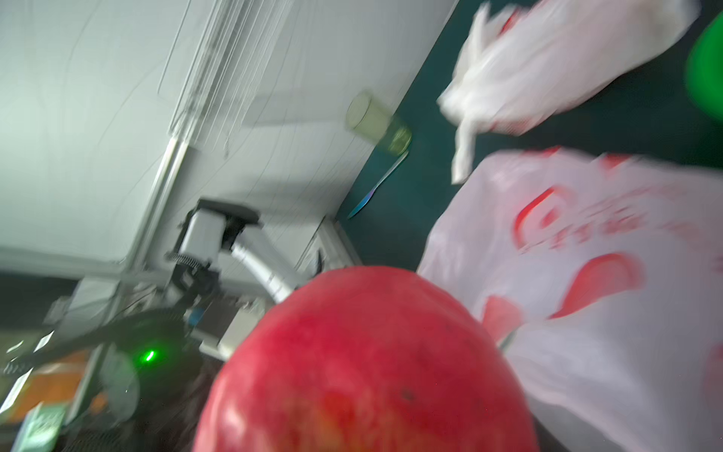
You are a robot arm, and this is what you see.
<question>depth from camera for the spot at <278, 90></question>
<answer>54.8 centimeters</answer>
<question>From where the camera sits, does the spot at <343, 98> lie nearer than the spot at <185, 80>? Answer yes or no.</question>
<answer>no</answer>
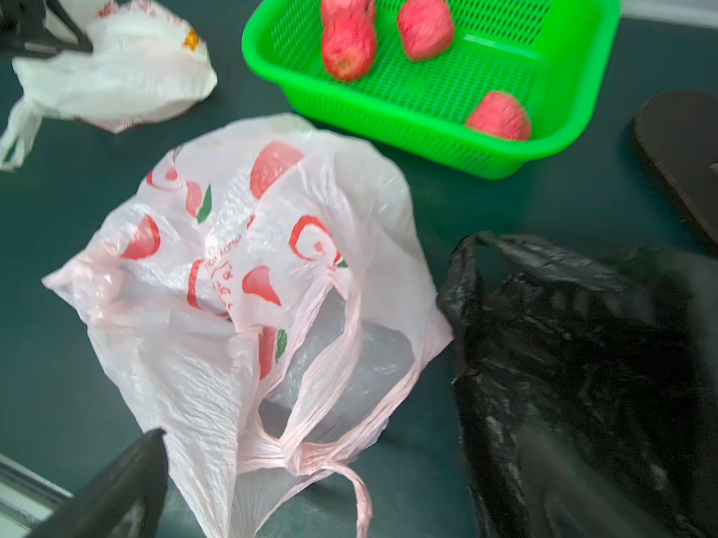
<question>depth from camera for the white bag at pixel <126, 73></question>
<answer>40.3 centimeters</answer>
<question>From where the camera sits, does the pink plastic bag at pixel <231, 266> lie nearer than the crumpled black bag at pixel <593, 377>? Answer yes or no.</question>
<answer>yes</answer>
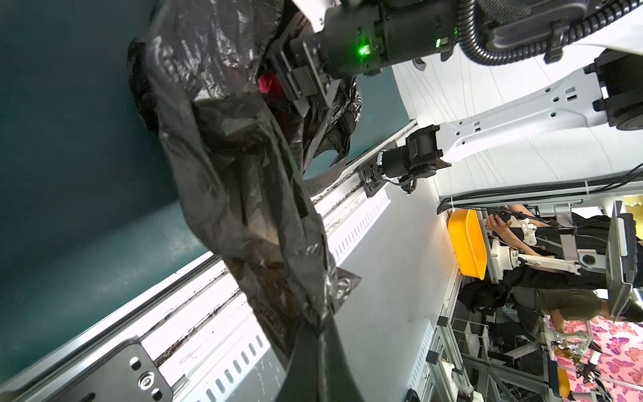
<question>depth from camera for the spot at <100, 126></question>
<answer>20.4 centimeters</answer>
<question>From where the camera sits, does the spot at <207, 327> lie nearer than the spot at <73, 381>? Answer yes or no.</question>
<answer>no</answer>
